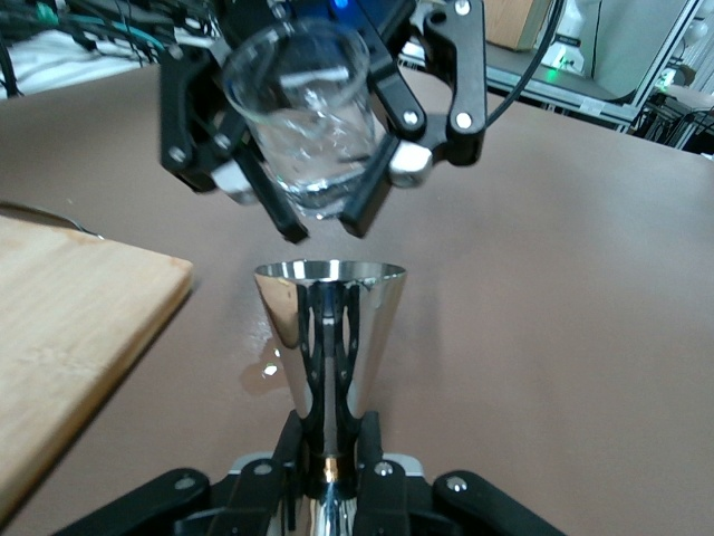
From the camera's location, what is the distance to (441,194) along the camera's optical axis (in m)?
0.497

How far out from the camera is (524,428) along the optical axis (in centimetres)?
24.5

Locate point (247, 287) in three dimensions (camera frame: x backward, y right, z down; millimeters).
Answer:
(-288, -76, 10)

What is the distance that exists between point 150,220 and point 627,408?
358 mm

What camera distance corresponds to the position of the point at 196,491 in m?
0.107

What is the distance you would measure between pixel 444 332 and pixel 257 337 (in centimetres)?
12.7

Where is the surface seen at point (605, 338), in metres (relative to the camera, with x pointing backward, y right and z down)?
(-0.336, 0.191, 0.052)

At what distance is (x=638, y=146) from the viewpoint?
102.6 centimetres

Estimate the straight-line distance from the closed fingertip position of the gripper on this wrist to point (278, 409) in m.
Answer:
0.063

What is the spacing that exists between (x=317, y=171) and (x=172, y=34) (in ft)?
2.775

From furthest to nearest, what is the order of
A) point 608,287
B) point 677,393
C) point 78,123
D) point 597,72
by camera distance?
point 597,72 > point 78,123 > point 608,287 > point 677,393

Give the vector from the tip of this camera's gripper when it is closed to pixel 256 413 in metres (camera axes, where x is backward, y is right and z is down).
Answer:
(-0.049, -0.041, 0.008)

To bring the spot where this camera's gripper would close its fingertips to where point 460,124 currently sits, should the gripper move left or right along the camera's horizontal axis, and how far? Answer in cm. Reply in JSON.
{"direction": "right", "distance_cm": 4.8}

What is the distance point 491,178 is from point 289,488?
541 millimetres

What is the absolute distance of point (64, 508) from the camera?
16.2 centimetres

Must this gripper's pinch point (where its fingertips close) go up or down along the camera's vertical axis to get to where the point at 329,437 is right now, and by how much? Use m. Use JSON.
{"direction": "up", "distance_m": 0.019}

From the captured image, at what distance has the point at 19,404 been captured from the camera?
0.563 feet

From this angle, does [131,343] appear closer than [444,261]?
Yes

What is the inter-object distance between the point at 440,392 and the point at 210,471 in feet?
0.430

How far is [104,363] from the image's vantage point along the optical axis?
0.643 feet

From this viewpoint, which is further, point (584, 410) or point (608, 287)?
point (608, 287)

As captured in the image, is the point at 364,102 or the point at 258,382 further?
the point at 258,382

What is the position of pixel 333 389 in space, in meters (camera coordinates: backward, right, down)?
(-0.105, -0.007, 0.028)

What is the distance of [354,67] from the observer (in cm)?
15.4

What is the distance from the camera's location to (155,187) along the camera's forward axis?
0.366 metres

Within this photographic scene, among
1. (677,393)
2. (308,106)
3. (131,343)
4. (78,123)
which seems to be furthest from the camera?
(78,123)

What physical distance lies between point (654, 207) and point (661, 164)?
0.353 m
